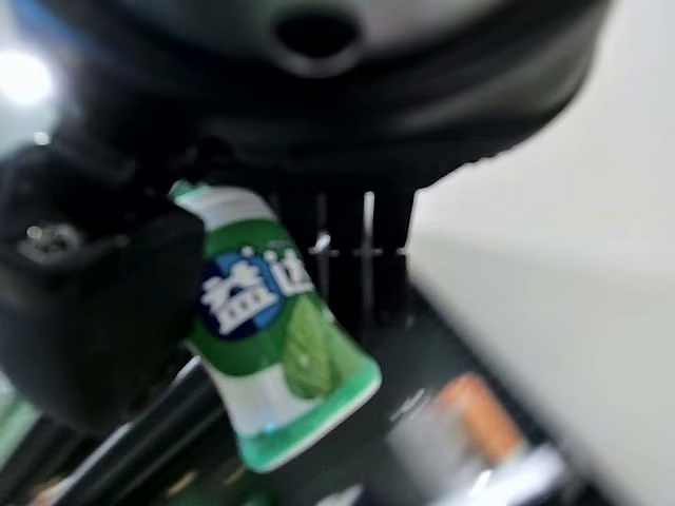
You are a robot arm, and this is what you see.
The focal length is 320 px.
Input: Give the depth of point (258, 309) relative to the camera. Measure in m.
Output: about 0.077 metres
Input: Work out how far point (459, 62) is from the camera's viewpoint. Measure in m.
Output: about 0.050 metres
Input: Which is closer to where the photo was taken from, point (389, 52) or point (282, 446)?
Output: point (389, 52)
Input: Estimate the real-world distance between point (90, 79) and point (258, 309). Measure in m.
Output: about 0.052 metres
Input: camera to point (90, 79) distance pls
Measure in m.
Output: about 0.049 metres
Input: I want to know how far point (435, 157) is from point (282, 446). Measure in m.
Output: about 0.075 metres
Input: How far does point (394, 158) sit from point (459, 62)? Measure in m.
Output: about 0.021 metres
